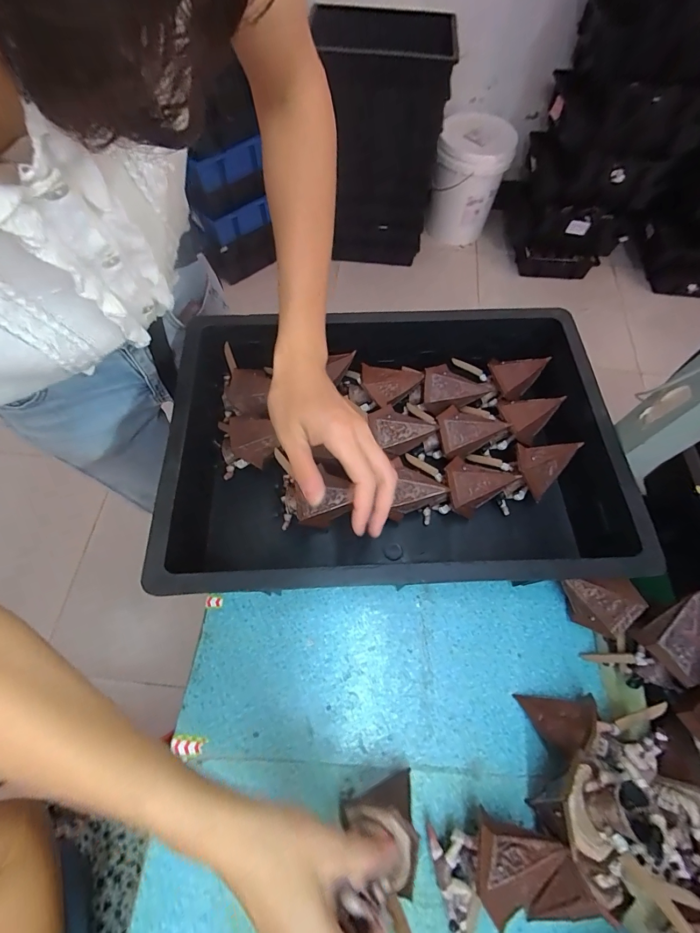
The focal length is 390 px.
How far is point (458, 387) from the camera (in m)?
0.46
